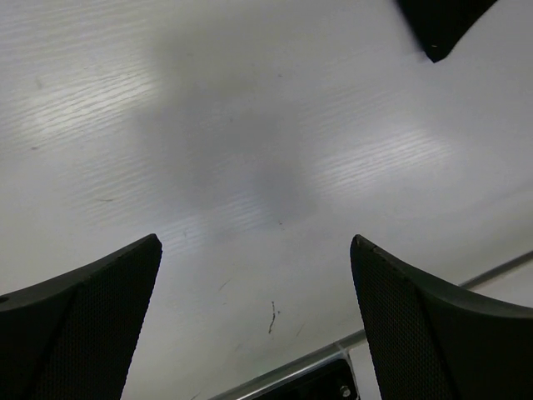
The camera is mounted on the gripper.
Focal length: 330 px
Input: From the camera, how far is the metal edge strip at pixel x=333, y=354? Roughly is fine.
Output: approx. 373 mm
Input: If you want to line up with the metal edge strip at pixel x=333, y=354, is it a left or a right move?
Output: right
